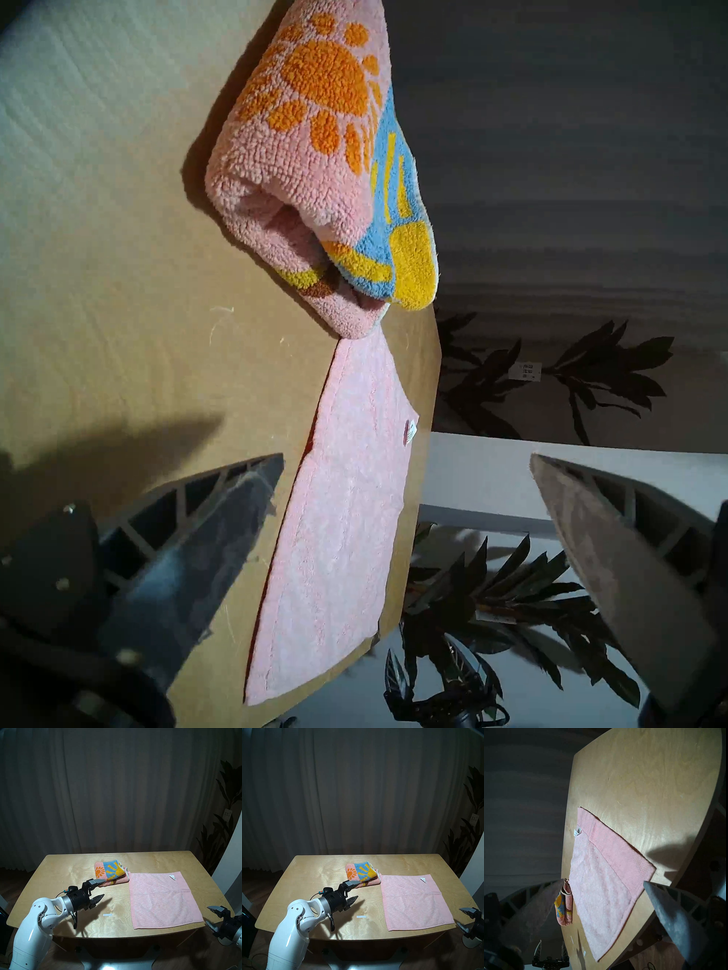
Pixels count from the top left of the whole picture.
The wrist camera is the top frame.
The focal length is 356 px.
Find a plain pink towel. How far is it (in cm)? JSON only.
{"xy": [343, 519], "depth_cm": 32.1}
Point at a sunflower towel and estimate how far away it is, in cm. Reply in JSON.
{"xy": [327, 168], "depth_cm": 14.0}
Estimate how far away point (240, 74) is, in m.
0.156
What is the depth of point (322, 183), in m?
0.140
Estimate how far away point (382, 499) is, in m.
0.441
